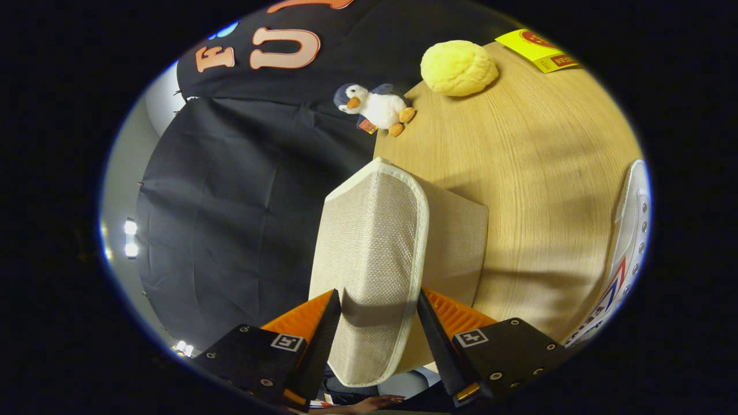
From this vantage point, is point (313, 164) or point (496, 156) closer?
point (496, 156)

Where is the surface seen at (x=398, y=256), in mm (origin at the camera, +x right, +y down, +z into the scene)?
(17, 33, 131)

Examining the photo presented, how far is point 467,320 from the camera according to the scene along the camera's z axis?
8.7 centimetres

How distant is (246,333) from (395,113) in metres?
0.508

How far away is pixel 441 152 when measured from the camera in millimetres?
328

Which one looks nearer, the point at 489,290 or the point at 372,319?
the point at 372,319

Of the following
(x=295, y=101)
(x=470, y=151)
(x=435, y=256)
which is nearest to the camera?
(x=435, y=256)

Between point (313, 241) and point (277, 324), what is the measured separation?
0.753 metres

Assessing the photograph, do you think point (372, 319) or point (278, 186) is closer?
point (372, 319)

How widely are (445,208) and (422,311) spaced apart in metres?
0.111

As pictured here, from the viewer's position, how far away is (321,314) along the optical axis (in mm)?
103

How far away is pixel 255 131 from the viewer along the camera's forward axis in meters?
0.683

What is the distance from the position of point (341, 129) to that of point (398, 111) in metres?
0.461

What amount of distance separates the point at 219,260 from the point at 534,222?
3.399 ft

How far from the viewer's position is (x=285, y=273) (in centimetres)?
75.2

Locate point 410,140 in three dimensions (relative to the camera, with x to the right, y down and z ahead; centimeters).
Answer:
(8.4, -20.5, 41.5)

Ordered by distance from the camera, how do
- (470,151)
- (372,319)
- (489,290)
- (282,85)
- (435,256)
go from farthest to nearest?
(282,85)
(470,151)
(489,290)
(435,256)
(372,319)

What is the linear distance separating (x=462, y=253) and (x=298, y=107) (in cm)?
93.0

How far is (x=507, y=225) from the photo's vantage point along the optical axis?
0.666 feet

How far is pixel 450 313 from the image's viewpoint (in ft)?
0.322

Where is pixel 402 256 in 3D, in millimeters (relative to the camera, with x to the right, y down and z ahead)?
(20, 34, 132)

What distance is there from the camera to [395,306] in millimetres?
125

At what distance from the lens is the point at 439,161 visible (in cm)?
33.2
